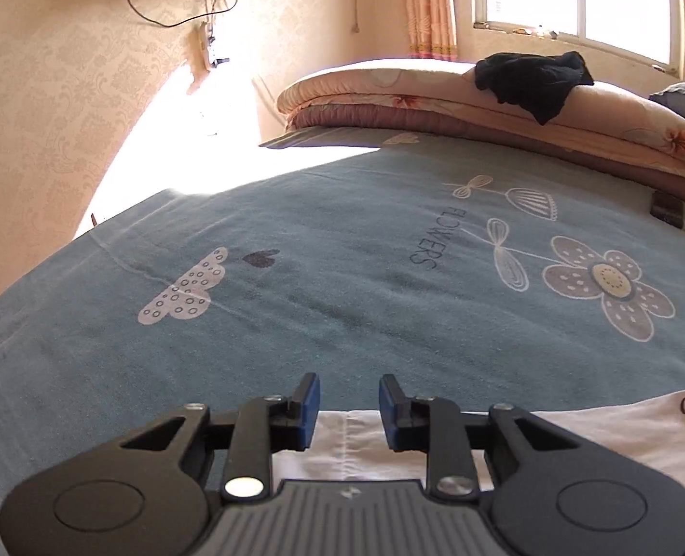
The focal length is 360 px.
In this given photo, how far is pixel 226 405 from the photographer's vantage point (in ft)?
0.781

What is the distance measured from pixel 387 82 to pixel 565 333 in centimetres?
74.4

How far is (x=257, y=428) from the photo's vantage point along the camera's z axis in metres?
0.082

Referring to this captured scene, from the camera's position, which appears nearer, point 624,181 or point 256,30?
point 624,181

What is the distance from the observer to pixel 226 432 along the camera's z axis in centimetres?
8.9

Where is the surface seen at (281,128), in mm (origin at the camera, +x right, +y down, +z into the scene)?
(-297, -727, 1630)

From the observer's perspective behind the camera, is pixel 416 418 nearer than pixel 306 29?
Yes

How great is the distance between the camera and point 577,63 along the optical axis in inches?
26.05

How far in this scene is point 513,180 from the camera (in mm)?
542

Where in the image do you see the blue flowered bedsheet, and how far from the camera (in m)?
[354, 280], 0.344 m

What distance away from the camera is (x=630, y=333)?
26.0cm

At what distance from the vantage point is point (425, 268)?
35.4cm

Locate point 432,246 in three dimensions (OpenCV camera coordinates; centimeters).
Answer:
(9.7, -3.4, 38.0)

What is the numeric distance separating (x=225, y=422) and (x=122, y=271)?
0.394 m

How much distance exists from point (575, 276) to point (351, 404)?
280 mm

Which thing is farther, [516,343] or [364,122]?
[364,122]

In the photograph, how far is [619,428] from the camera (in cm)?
18.6

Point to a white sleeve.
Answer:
(595, 434)

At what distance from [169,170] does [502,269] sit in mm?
1234
